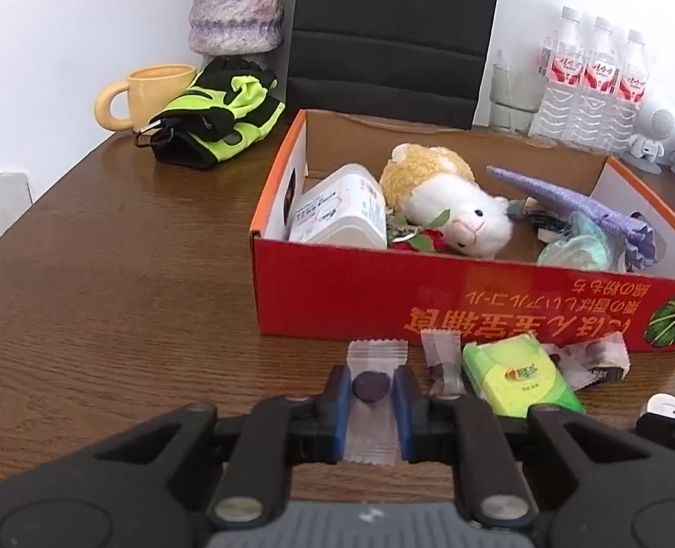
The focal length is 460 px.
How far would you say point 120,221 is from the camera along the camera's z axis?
0.365 metres

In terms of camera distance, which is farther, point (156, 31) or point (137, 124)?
point (156, 31)

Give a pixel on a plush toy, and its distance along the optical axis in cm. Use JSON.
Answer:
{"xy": [456, 199], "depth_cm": 32.7}

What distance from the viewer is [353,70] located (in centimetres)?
54.3

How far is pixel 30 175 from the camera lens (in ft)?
2.541

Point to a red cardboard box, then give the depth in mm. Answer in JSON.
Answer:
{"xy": [438, 299], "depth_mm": 245}

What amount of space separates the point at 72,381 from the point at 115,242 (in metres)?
0.143

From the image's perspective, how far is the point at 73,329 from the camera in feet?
0.848

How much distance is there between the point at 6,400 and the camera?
0.677ft

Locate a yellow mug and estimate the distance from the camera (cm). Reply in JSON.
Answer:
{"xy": [146, 96], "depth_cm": 50.0}

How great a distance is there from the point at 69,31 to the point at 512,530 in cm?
87.4

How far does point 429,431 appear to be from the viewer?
9.6cm

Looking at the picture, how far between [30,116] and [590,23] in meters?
1.014

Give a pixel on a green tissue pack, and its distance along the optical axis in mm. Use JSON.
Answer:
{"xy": [520, 375], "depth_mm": 230}

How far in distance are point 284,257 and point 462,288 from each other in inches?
3.77

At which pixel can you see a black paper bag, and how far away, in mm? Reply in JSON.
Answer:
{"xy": [395, 5], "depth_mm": 491}

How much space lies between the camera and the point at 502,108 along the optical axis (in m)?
0.601

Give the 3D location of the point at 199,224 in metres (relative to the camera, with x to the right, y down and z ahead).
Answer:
(-0.116, -0.041, 0.367)

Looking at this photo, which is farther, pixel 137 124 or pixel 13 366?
pixel 137 124

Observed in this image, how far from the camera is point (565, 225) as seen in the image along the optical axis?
1.212 feet

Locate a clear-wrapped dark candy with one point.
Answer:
[371,384]

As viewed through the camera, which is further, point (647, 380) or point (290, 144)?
point (290, 144)

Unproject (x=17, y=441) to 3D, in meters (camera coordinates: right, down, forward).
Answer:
(-0.174, 0.090, 0.188)
